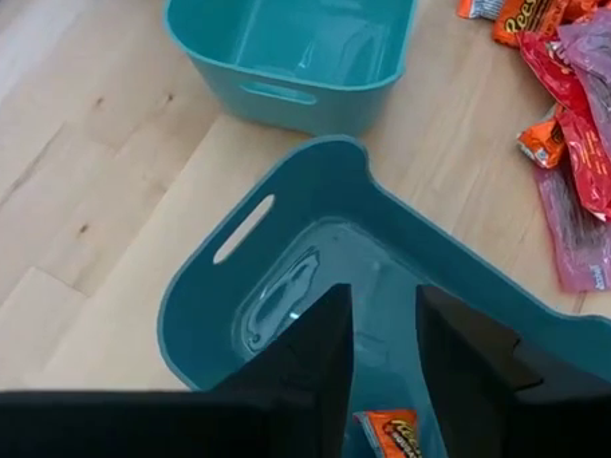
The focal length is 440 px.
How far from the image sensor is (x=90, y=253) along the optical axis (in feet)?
0.972

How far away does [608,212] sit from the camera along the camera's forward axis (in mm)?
273

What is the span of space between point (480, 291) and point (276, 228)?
128 mm

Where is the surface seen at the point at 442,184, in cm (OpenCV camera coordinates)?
(9.8, -3.2, 30.3)

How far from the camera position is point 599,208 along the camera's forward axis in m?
0.272

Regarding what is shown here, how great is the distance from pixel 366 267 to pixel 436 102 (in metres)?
0.141

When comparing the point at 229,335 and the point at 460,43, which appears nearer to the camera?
the point at 229,335

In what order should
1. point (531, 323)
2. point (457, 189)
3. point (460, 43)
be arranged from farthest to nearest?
1. point (460, 43)
2. point (457, 189)
3. point (531, 323)

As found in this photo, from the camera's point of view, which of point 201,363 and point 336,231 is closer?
point 201,363

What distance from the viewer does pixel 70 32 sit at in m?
0.352

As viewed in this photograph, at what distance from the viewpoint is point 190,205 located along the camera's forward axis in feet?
0.998

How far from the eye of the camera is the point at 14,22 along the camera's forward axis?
14.01 inches

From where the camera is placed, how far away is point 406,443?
0.222m

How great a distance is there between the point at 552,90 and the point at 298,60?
191 mm

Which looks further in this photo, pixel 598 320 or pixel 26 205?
pixel 26 205

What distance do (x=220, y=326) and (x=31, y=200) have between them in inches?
6.43

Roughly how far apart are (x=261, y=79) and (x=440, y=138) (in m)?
0.141

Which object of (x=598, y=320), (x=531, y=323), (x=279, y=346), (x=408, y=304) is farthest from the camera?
(x=408, y=304)

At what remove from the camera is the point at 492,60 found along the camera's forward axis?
1.095 feet

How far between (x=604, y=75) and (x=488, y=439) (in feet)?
1.088

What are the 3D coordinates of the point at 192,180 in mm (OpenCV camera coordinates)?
(-78, -34, 310)

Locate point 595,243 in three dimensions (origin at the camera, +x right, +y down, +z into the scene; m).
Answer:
(0.198, 0.010, 0.278)

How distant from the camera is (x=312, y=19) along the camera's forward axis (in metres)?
0.345
